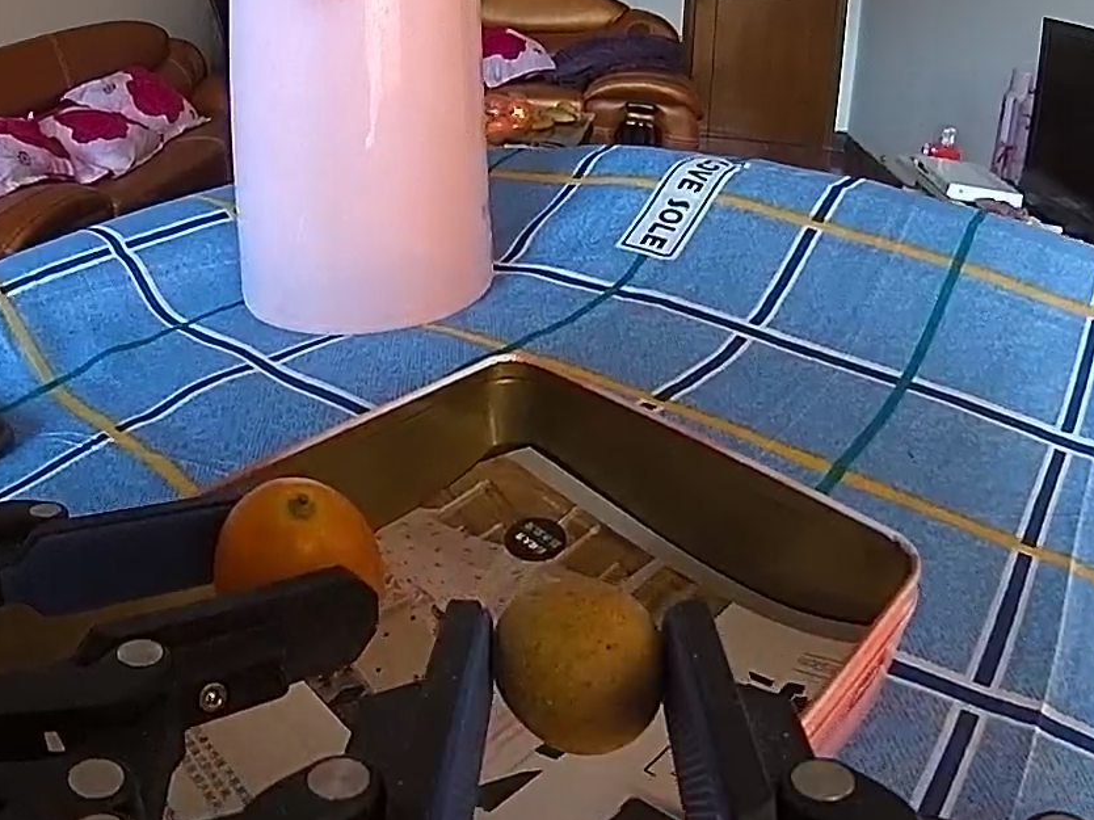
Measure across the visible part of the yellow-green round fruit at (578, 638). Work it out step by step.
Actual size ~ 2.6 cm
Endpoints: (578, 576), (578, 753)
Size in pixels = 753 - 576 = 177 px
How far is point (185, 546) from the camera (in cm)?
14.8
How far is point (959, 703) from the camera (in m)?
0.193
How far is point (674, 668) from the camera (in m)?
0.106
